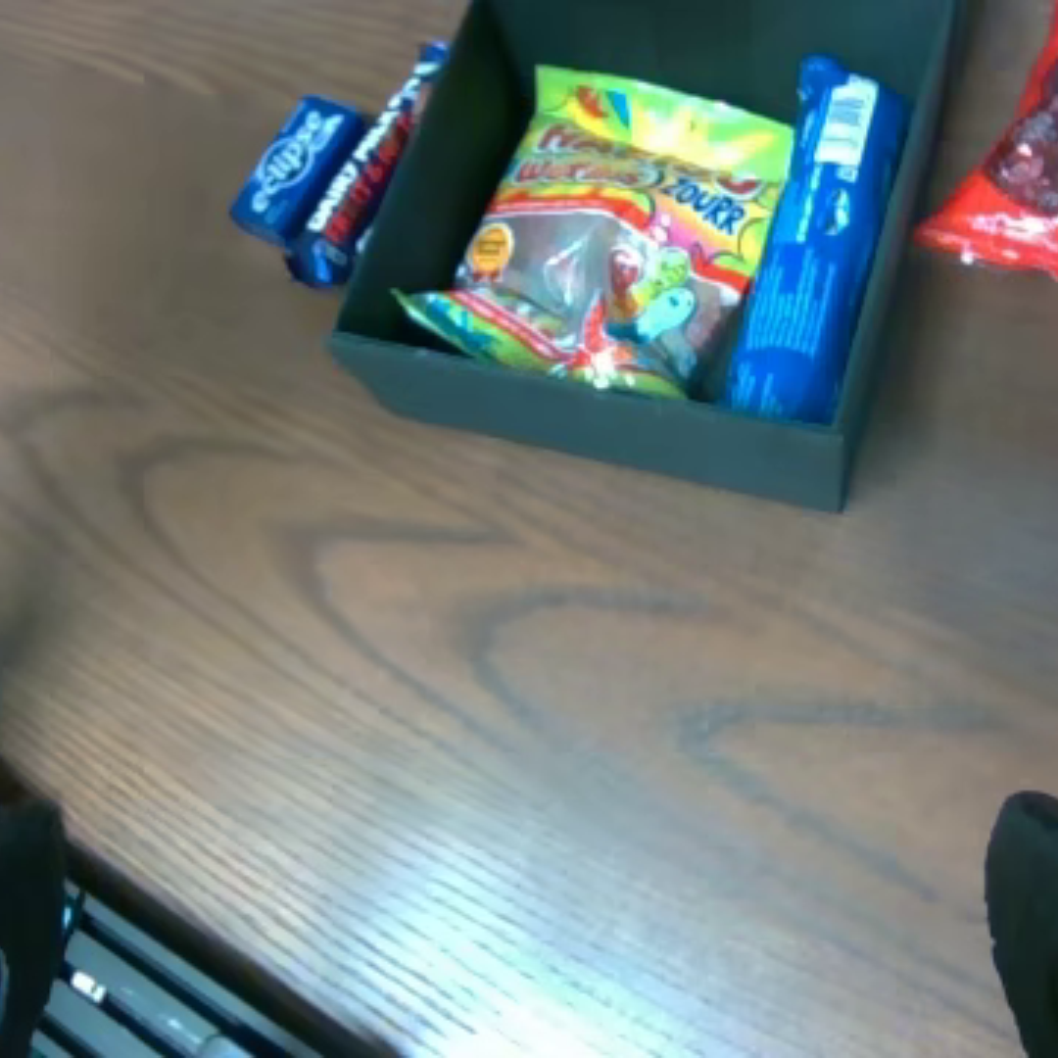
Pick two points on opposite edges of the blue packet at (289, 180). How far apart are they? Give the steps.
Physical span ≈ 8.0 cm
Edges: (256, 234), (337, 104)
Apparent span = sqrt((337 - 256)^2 + (234 - 104)^2) = 153 px
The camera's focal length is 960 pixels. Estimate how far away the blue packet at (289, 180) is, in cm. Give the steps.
Depth = focal length * physical span / apparent span = 960 * 8.0 / 153 = 50.2 cm
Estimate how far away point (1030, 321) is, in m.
0.37
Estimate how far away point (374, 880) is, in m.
0.38
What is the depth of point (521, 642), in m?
0.39
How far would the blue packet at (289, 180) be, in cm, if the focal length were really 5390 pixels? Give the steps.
Depth = focal length * physical span / apparent span = 5390 * 8.0 / 153 = 281.8 cm
